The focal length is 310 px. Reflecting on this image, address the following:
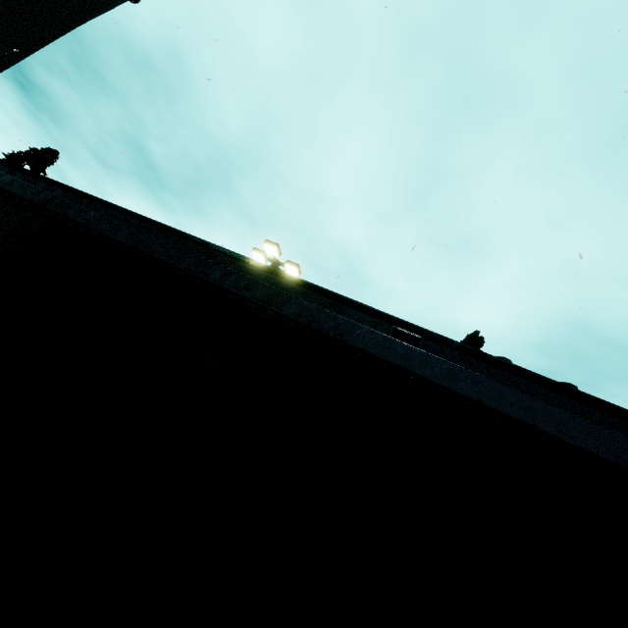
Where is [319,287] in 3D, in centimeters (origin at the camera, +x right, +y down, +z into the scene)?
(2, -12, 145)

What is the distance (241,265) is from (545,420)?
1433mm

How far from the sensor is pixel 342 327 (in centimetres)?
134

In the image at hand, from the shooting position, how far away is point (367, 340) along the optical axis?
51.2 inches

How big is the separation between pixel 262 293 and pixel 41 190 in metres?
1.76

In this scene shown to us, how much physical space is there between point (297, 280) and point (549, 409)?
3.62ft

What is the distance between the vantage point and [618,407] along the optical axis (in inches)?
42.9

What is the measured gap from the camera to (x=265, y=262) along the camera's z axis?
14.5m

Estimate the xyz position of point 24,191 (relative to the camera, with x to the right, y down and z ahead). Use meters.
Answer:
(-1.88, -0.79, 2.04)

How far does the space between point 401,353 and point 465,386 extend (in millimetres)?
255

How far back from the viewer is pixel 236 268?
1.62 metres

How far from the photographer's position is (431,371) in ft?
3.97

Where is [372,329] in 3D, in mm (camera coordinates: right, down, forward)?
(247, 64, 1327)

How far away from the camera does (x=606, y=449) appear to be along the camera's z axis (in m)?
1.03

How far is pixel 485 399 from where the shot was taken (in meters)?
1.14

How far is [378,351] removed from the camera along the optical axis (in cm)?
127
